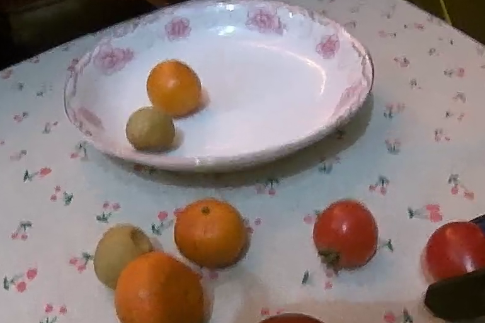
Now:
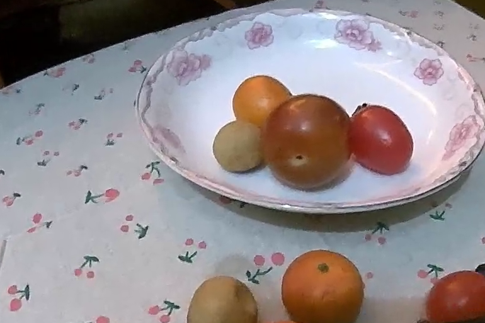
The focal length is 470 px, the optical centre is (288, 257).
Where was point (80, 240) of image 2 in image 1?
[17, 210]
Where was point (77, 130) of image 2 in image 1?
[20, 122]
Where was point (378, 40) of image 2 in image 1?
[284, 23]
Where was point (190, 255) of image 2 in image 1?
[106, 216]
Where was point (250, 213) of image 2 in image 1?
[157, 178]
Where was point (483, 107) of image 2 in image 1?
[369, 71]
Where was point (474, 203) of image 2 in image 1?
[363, 156]
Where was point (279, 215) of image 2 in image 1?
[182, 176]
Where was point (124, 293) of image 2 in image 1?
[50, 249]
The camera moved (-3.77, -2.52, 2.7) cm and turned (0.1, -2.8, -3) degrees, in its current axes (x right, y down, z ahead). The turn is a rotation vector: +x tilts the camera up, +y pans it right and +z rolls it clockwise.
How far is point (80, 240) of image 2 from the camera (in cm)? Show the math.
Match in image 1: (17, 210)
Lens distortion: too large to triangulate
Depth ≈ 20.9 cm
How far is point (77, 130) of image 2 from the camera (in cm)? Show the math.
Match in image 1: (20, 122)
Lens distortion: too large to triangulate
Depth ≈ 26.1 cm
